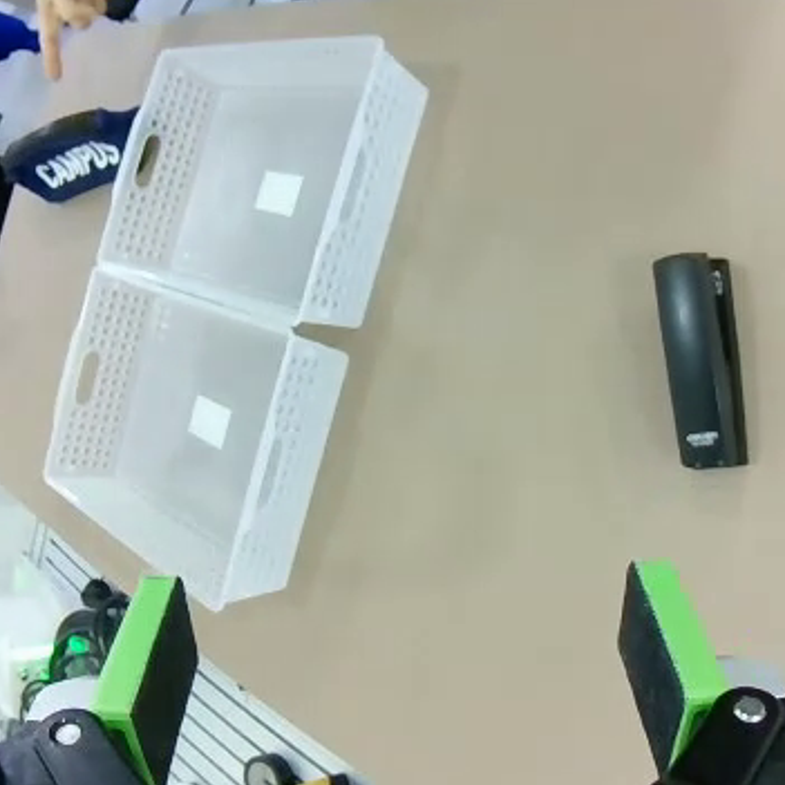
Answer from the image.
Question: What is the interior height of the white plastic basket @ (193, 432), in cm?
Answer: 7.1

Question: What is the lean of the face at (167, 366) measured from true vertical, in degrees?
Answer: 89

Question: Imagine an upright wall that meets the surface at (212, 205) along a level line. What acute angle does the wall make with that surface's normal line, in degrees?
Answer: 1

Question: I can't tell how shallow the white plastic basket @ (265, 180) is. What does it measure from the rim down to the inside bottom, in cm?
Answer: 7.1

